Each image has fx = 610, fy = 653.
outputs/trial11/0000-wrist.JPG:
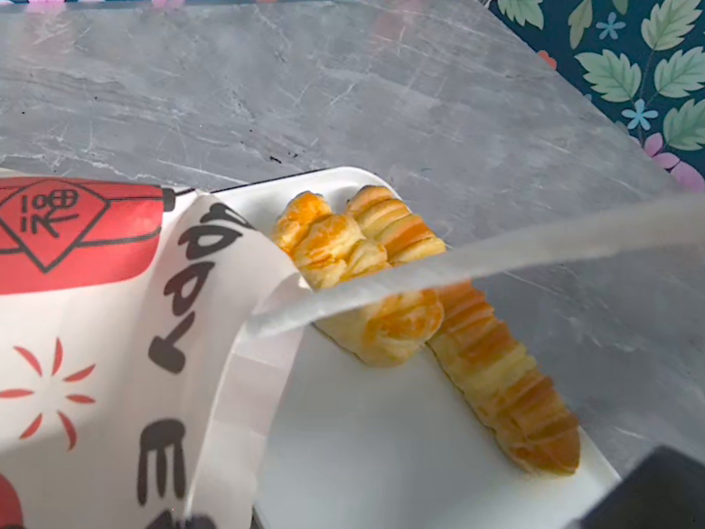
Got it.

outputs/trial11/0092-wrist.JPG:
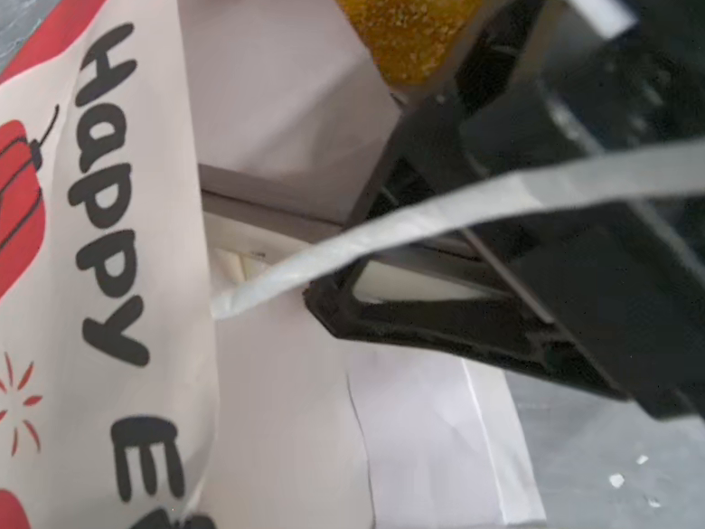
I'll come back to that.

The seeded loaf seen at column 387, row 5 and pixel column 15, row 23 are 27.5 cm apart.
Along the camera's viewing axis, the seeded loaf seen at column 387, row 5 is 24.7 cm out.
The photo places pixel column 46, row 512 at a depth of 10.5 cm.
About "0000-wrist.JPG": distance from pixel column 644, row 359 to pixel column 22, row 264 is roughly 48.3 cm
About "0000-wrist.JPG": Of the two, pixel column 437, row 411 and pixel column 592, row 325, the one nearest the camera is pixel column 437, row 411.
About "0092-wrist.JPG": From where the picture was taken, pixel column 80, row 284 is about 11.2 cm away.
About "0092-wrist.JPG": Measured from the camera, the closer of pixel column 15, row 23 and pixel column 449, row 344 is pixel column 449, row 344.
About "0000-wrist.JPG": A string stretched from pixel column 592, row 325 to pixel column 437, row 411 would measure 18.0 cm.
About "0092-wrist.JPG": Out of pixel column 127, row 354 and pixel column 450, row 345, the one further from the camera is pixel column 450, row 345.
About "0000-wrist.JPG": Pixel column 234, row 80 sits 50.4 cm from the camera.
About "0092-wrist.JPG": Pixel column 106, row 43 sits 12.2 cm from the camera.
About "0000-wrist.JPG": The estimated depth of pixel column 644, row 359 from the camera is 52.9 cm.
